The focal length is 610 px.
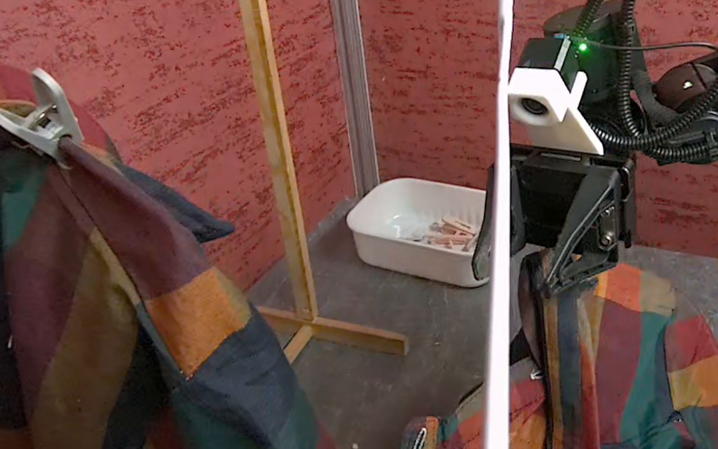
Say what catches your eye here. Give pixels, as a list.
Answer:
- bare wire hanger [499, 285]

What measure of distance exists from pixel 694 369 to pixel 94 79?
0.623 meters

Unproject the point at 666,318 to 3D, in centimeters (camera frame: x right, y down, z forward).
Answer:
(25.2, 7.3, 46.8)

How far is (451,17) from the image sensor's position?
92.1 cm

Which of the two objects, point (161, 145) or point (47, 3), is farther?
point (161, 145)

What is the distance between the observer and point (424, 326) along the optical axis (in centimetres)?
81.5

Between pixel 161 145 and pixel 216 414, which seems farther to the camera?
pixel 161 145

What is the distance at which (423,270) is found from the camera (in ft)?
2.899

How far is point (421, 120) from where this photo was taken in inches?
40.95

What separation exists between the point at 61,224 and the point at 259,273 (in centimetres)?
66.1

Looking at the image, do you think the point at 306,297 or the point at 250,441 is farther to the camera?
the point at 306,297

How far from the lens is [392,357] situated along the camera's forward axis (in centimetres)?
78.0

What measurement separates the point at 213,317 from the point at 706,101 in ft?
1.125

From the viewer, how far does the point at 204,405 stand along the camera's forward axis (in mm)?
299

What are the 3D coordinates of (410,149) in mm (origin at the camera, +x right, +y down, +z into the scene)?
(98, -126, 1085)

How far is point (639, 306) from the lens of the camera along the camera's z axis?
471 mm

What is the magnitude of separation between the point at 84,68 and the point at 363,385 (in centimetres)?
43.4

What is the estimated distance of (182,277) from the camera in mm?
279
